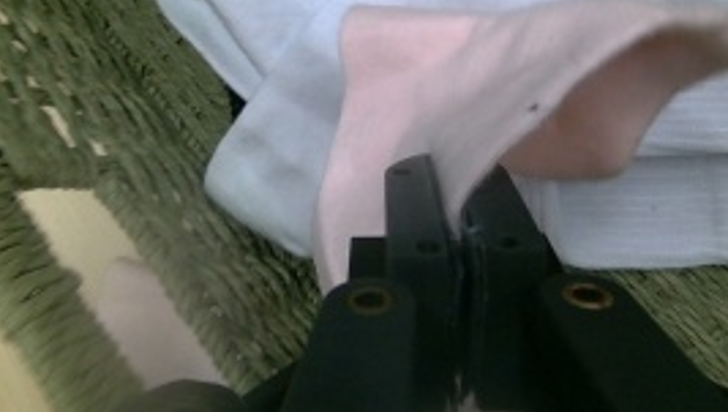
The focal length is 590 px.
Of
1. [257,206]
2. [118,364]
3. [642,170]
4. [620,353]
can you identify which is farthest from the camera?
[257,206]

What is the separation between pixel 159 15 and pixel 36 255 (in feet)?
0.45

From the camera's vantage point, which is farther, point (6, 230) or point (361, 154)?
point (361, 154)

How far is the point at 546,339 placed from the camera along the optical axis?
0.07 metres

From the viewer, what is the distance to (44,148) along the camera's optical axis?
0.488ft

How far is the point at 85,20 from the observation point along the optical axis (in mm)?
221

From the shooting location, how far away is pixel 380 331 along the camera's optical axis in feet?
0.22

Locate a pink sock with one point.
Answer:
[522,80]

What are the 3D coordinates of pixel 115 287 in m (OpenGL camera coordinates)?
(-0.101, -0.033, -0.248)

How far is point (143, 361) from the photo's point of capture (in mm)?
245

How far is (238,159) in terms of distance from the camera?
191 millimetres

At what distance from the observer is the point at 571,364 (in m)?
0.06

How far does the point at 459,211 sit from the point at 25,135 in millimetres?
112

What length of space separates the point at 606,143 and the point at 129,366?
0.11m

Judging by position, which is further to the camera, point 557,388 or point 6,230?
point 6,230

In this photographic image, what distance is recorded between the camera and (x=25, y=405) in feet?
0.86

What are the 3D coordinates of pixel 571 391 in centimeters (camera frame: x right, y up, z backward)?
(2.3, -2.0, -6.5)

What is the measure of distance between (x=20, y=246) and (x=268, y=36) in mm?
100
